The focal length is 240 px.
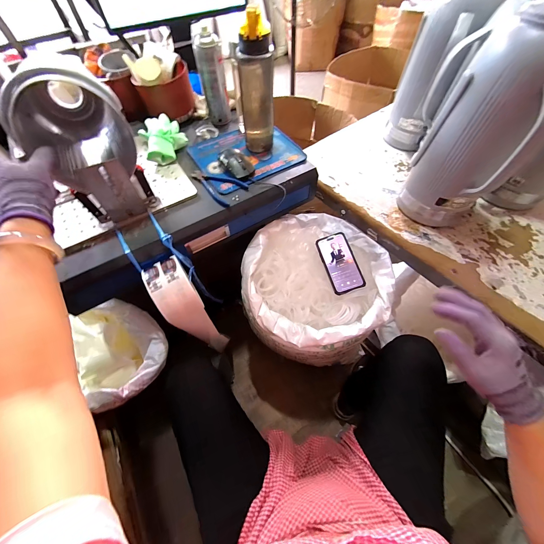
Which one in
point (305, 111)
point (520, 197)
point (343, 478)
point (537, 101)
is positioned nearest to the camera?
point (537, 101)

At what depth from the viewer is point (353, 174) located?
715 mm

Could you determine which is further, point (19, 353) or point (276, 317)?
point (276, 317)

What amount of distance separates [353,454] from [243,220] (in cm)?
57.6

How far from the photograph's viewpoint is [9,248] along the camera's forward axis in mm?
271

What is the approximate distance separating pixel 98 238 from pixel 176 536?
0.891 metres

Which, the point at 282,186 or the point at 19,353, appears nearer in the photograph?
the point at 19,353

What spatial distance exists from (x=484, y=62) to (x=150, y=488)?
1.307 metres

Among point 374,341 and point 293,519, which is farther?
point 374,341

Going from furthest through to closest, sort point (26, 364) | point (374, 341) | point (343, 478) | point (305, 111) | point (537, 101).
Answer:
point (305, 111) > point (374, 341) > point (343, 478) > point (537, 101) > point (26, 364)

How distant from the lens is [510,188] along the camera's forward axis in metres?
0.599

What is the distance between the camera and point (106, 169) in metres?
0.422

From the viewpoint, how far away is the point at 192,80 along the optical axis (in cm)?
70.4

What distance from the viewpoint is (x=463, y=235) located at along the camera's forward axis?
0.585 metres

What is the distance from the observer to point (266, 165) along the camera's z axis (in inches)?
24.23

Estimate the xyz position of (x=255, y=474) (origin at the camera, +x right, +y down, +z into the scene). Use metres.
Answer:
(-0.035, 0.435, 0.514)

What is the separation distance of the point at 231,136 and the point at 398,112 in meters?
0.511

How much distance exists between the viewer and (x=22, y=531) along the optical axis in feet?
0.500

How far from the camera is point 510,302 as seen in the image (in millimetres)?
486

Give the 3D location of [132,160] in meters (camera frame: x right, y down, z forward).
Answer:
(-0.253, -0.202, 0.433)

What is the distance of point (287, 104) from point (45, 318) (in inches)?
59.54

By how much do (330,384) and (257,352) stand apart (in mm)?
301

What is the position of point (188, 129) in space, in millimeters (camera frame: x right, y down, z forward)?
(-244, -417, 701)
